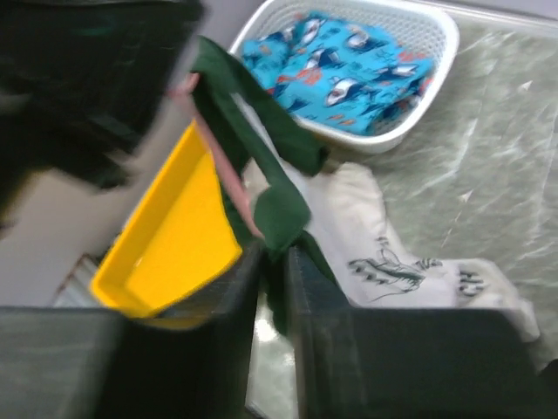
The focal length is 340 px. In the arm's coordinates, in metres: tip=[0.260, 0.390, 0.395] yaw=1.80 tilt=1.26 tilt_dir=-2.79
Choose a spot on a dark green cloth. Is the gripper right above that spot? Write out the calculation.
Dark green cloth: pixel (282, 211)
Where the gripper would land: (273, 250)
Gap right in the picture ≈ 0.006 m
Gap up in the picture ≈ 0.014 m
Picture right, in the arm's axes = (cos(yaw), sin(yaw)) = (cos(1.80), sin(1.80)) = (-0.227, 0.974)
Picture up, in the arm's axes = (-sin(yaw), cos(yaw)) = (-0.974, -0.227)
Move = gap right · picture right + gap up · picture up = 0.006 · (-0.227, 0.974) + 0.014 · (-0.974, -0.227) = (-0.015, 0.003) m
Target = tip + move = (0.260, 0.390) + (-0.015, 0.003) = (0.245, 0.393) m
Distance to move = √((-0.015)² + 0.003²) = 0.015 m
Lined up (within 0.02 m)? 0.015 < 0.02, so yes
